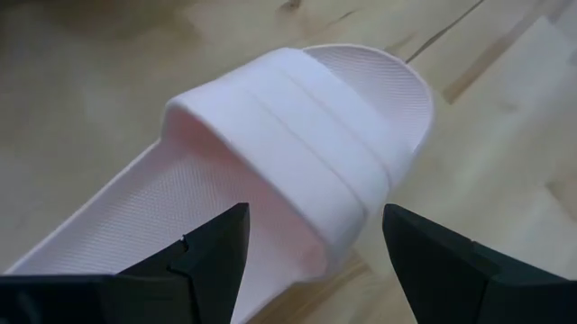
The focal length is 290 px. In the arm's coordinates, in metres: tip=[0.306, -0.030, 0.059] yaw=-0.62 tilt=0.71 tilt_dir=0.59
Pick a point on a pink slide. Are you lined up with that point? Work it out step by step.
Pink slide: pixel (293, 138)
Spot straight below the gripper: (317, 215)
Offset right in the picture ≈ -0.011 m
Offset up in the picture ≈ 0.028 m
Picture right, in the arm's axes = (cos(yaw), sin(yaw)) = (cos(-0.62), sin(-0.62)) = (0.814, -0.581)
Picture up, in the arm's axes = (-sin(yaw), cos(yaw)) = (0.581, 0.814)
Move = offset right · picture right + offset up · picture up = -0.011 · (0.814, -0.581) + 0.028 · (0.581, 0.814) = (0.007, 0.029) m
New position = tip + move = (0.306, -0.030) + (0.007, 0.029) = (0.313, -0.001) m
Distance to move = √(0.007² + 0.029²) = 0.030 m
Lined up (within 0.02 m)? 0.030 ≥ 0.02, so no
